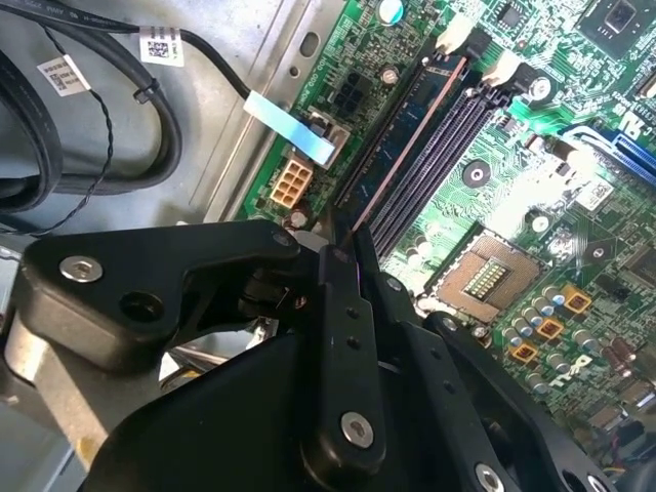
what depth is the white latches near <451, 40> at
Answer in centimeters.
13.2
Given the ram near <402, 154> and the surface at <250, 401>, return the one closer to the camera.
surface at <250, 401>
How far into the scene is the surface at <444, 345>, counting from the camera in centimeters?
9.6
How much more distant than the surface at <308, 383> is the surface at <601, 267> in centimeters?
11.8
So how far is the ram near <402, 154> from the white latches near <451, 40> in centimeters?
4.3
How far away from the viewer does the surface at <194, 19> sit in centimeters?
15.4
